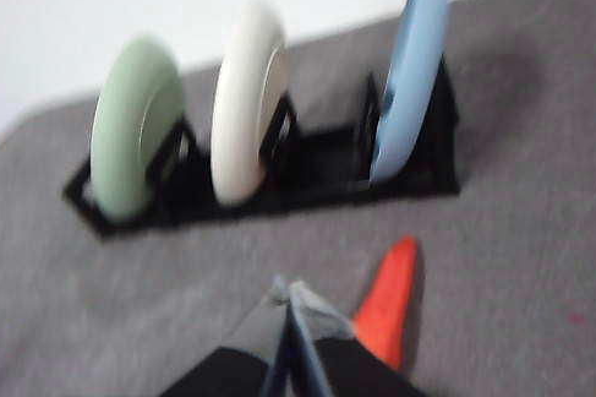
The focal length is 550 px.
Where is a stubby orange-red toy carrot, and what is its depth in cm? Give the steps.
Pixel: (379, 319)
Endpoints: (366, 297), (408, 304)
Size in pixels = sqrt((408 - 366)^2 + (304 - 297)^2) = 43 px
Physical size: about 3.0 cm
Distance = focal length * physical size / size in pixels = 550 * 3.0 / 43 = 38.4 cm
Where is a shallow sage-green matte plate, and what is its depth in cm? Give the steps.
Pixel: (140, 102)
Endpoints: (101, 211), (162, 48)
Size in pixels = sqrt((162 - 101)^2 + (211 - 48)^2) = 174 px
Physical size: about 16.7 cm
Distance = focal length * physical size / size in pixels = 550 * 16.7 / 174 = 52.8 cm
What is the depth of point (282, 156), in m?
0.563
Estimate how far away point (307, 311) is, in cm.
11.4
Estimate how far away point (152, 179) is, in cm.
55.2
